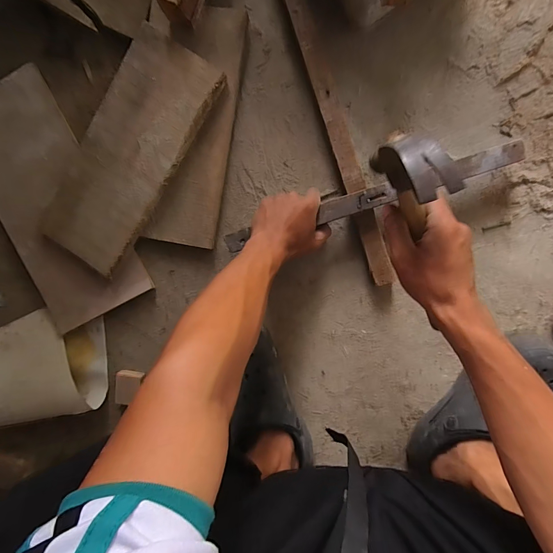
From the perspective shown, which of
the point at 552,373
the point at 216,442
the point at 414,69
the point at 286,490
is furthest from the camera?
the point at 414,69

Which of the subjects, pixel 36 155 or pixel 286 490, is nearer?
pixel 286 490

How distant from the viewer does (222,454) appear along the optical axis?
0.672 ft

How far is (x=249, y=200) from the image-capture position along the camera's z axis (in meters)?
0.52

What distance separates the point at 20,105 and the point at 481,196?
73.8cm

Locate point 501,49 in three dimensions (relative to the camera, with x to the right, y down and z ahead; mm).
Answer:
(329, -331, 470)

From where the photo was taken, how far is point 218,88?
0.47 m

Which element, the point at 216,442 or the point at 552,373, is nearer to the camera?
the point at 216,442

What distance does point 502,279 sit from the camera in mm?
504

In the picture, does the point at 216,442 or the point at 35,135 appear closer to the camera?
the point at 216,442

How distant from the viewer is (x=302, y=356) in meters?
0.54

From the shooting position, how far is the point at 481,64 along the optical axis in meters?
0.47

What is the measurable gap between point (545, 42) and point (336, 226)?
1.283 ft

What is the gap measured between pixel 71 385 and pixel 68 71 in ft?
1.65

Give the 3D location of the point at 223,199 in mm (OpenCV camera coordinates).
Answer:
(-84, -124, 515)

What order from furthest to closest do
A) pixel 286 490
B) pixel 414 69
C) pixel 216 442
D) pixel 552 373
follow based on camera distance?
pixel 414 69, pixel 552 373, pixel 286 490, pixel 216 442

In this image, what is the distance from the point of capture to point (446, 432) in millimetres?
469

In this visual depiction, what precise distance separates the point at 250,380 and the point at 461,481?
12.38 inches

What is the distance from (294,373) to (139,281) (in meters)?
0.30

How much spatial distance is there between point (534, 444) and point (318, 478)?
242mm

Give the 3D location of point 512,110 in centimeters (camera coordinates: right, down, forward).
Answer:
(34.9, -24.6, 47.6)

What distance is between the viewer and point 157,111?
0.48 meters

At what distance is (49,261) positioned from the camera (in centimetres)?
53.4
